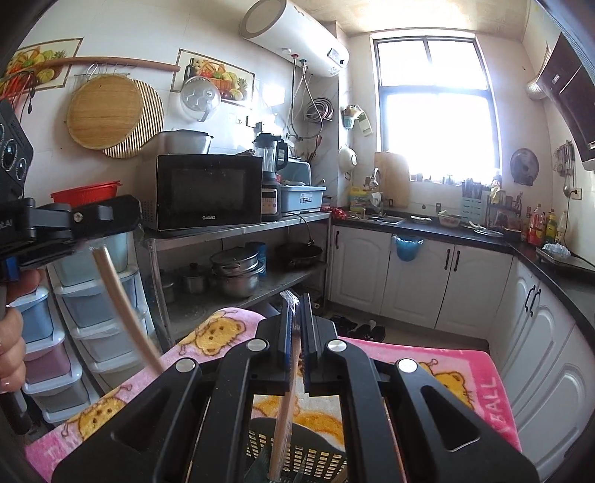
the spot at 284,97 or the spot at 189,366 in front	The spot at 189,366.
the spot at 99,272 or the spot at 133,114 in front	The spot at 99,272.
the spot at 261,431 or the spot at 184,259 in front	The spot at 261,431.
